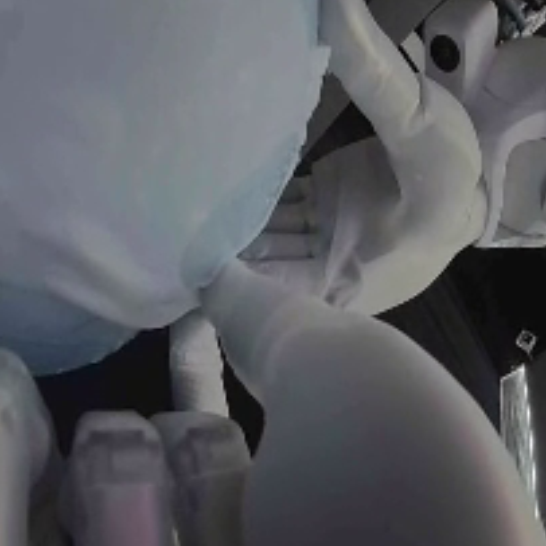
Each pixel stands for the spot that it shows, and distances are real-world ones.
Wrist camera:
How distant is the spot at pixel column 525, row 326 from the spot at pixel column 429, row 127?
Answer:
114.6 inches.
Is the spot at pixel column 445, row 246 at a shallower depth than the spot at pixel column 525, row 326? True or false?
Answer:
True.
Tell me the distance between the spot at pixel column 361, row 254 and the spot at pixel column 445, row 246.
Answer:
1.9 inches.
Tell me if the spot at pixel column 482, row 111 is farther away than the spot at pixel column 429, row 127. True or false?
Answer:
True.
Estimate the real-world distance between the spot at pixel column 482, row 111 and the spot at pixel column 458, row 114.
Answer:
1.7 inches.
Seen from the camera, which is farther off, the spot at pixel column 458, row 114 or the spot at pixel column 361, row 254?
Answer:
The spot at pixel column 361, row 254.
